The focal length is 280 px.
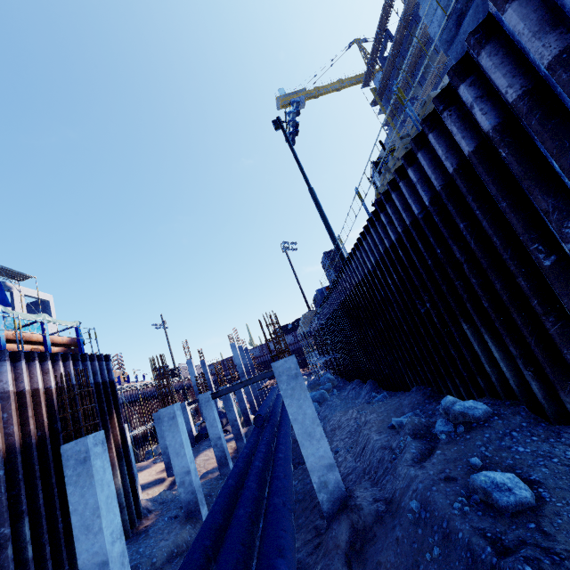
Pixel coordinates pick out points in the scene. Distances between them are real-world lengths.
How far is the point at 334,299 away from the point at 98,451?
1380cm

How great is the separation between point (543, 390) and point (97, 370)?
14.5 m

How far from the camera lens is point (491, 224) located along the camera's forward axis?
4883 mm

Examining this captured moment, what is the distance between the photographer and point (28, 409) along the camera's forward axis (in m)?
8.45

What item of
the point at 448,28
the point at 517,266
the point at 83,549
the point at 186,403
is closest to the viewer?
the point at 517,266

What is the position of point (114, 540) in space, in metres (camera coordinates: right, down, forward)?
(-3.66, 5.48, 6.12)

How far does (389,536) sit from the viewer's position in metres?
4.74

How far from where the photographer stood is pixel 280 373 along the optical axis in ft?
22.0

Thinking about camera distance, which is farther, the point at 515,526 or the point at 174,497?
the point at 174,497

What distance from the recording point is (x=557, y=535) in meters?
3.21

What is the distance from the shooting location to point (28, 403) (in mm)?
8508

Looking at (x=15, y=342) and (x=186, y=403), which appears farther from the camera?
(x=186, y=403)

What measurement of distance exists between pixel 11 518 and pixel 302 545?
728 cm

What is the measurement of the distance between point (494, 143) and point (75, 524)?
1052cm

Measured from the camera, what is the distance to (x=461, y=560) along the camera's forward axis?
3605 mm

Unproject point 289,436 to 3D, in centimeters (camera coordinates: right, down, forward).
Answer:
(21, 658, 1234)

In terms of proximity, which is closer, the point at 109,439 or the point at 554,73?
the point at 554,73

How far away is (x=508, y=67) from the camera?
149 inches

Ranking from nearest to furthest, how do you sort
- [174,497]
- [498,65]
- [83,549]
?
[498,65] < [83,549] < [174,497]

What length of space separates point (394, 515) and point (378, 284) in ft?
22.7

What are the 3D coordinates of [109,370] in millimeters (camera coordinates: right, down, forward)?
(-8014, 3875, 12984)

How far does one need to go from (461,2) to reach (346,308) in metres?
12.9

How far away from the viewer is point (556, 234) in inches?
156
